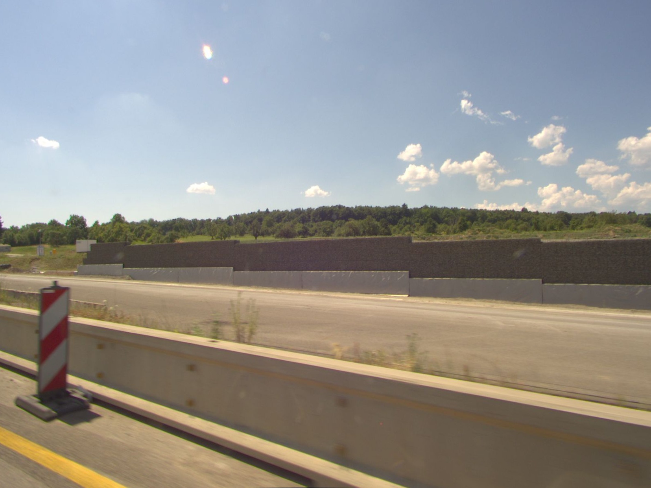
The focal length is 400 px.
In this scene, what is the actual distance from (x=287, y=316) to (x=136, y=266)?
40.6m

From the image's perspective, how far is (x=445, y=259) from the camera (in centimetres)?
3431

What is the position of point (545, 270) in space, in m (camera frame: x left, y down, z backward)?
(-16.41, 1.94, -30.96)

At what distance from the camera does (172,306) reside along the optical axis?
2273 cm

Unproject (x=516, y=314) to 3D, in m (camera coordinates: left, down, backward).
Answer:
(-11.18, 3.97, -24.18)

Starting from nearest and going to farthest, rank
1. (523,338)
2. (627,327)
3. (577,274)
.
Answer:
(523,338) → (627,327) → (577,274)

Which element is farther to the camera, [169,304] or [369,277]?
[369,277]

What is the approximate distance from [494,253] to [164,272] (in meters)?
38.3

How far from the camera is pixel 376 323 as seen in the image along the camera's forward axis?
18721 millimetres

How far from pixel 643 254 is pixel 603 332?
14.1 m

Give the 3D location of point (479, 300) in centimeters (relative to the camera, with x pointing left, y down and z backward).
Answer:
(-1227, 432, -3264)

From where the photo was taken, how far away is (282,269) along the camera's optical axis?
4189 cm

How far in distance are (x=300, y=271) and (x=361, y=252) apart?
22.6ft

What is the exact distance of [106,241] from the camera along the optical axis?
56.4 meters

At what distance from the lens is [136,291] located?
32091mm

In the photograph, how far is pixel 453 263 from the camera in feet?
112

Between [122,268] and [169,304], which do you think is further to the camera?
[122,268]

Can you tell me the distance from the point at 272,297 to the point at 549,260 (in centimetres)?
2089

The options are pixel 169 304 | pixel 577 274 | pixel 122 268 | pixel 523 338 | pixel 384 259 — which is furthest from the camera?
pixel 122 268

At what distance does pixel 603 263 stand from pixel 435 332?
1965cm

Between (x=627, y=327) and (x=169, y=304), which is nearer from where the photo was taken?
(x=627, y=327)

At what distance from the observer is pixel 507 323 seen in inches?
781

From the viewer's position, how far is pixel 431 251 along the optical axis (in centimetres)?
3488
